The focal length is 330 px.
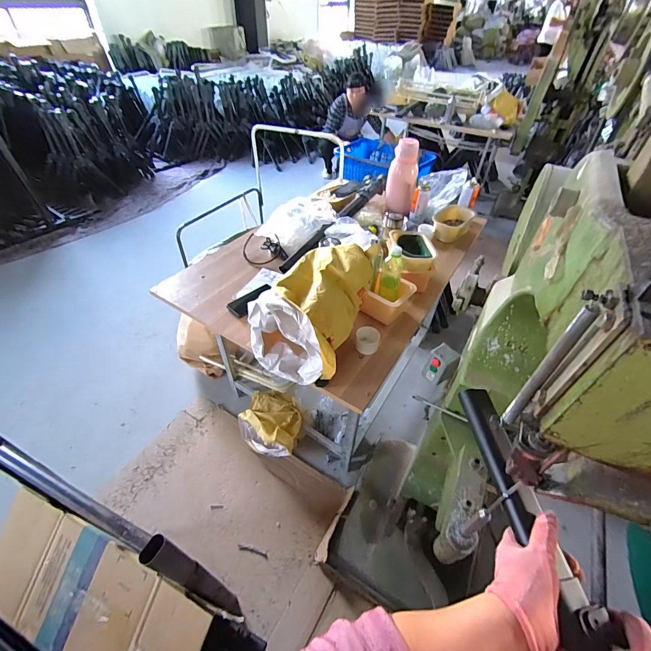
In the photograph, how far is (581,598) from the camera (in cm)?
35.6

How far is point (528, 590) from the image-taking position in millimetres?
326

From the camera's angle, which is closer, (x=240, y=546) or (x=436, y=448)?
(x=436, y=448)

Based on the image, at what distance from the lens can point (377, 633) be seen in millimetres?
307

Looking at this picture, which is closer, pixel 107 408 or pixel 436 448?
pixel 436 448

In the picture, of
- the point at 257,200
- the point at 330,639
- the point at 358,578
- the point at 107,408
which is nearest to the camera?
the point at 330,639

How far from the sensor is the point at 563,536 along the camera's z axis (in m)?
1.324

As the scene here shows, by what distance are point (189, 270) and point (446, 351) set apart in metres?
0.939

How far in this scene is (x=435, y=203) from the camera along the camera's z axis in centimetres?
150.4

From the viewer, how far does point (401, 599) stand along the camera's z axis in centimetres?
106.8

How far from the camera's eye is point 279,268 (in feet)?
3.978

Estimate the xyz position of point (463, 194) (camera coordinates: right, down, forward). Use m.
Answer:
(0.600, -0.568, 1.449)

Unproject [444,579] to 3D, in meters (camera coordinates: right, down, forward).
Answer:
(0.360, 0.771, 1.012)

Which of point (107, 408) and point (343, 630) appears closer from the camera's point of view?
point (343, 630)

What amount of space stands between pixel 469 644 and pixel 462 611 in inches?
0.99

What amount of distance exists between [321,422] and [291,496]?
0.327m

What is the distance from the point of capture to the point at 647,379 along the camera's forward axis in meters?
0.197

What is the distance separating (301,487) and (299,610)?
0.390 metres

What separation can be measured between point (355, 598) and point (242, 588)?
386 millimetres

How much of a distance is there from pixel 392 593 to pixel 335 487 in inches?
15.84

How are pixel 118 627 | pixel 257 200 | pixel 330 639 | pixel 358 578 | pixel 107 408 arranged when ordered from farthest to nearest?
pixel 257 200, pixel 107 408, pixel 358 578, pixel 118 627, pixel 330 639

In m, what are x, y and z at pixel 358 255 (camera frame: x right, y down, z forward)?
(0.086, -0.184, 0.879)

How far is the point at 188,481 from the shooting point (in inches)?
54.30
